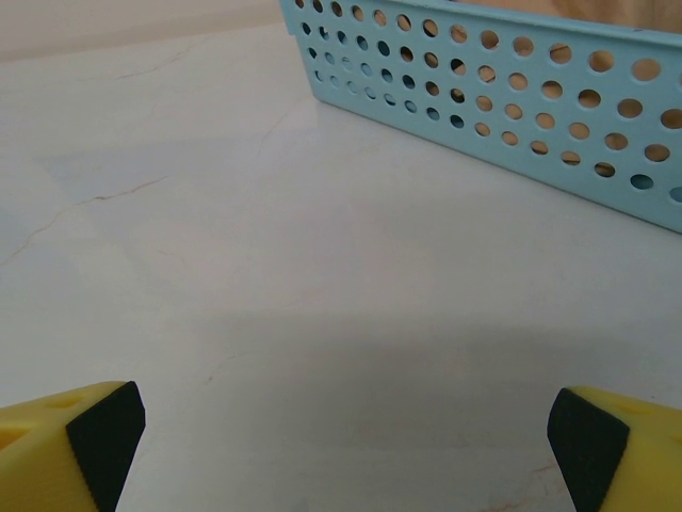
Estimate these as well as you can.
Question: Find the distance between the thin brown crack-like stain at pixel (126, 192) and the camera. Measure in cm. Round it. Don't use digits.
Answer: twenty-seven centimetres

Question: to reach the thin brown crack-like stain at pixel (126, 192) do the jaws go right? Reply YES or NO.
Answer: NO

